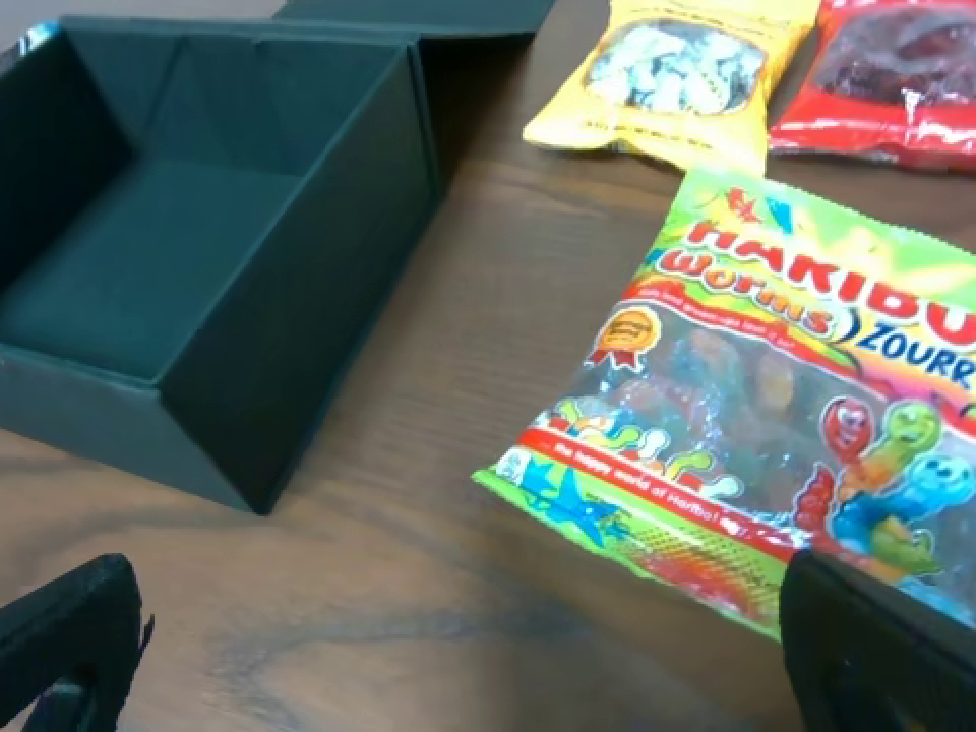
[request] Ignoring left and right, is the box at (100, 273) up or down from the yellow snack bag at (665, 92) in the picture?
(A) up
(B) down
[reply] (B)
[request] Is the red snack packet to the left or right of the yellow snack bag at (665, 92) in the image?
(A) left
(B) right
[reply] (B)
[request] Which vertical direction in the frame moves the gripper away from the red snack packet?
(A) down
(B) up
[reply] (A)
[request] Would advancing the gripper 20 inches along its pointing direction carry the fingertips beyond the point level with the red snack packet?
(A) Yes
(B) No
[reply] (A)
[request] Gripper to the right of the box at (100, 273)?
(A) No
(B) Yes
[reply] (B)
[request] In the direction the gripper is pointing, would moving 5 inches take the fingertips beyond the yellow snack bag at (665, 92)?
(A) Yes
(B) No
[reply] (B)
